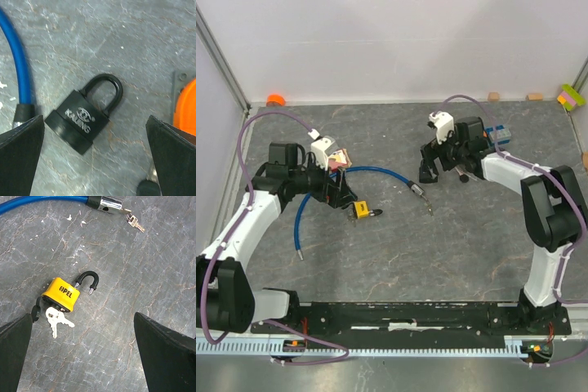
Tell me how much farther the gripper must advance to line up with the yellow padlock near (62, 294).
The yellow padlock near (62, 294) lies ahead of the gripper tips, along the gripper axis, by 8.3 cm.
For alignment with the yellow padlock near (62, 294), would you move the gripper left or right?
From the hand's current position, the yellow padlock near (62, 294) is to the left.
